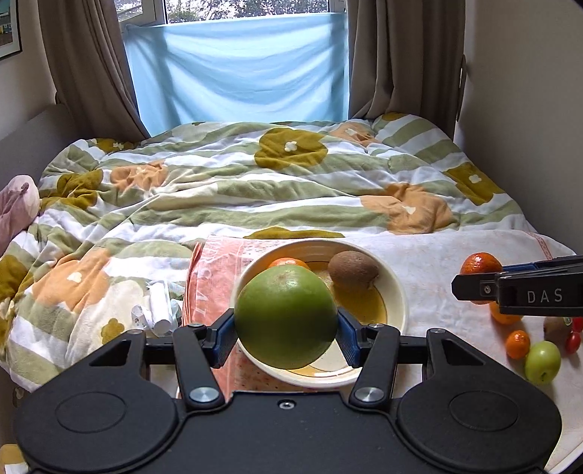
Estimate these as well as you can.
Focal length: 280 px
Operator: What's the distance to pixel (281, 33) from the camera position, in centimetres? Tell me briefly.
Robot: Measured from the camera, pixel (281, 33) is 114.8 cm away.
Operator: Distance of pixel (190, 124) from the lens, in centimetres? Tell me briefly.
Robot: Seen from the camera, pixel (190, 124) lies at a depth of 118.3 cm.
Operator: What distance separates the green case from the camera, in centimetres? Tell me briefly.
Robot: This photo doesn't show any green case.
